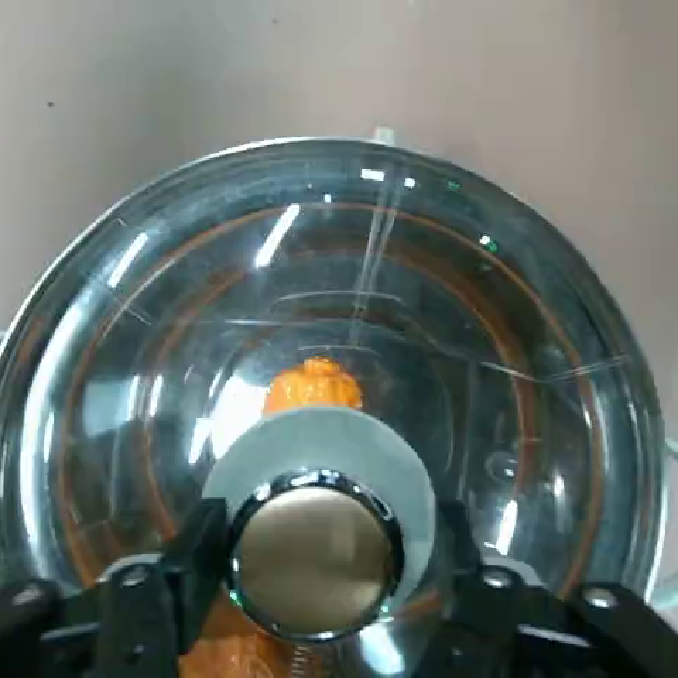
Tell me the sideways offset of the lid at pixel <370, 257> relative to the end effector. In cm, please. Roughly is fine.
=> right by 1cm
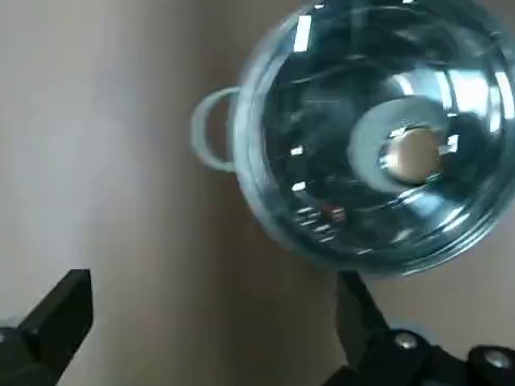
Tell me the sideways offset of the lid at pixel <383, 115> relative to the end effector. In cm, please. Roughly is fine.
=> right by 10cm
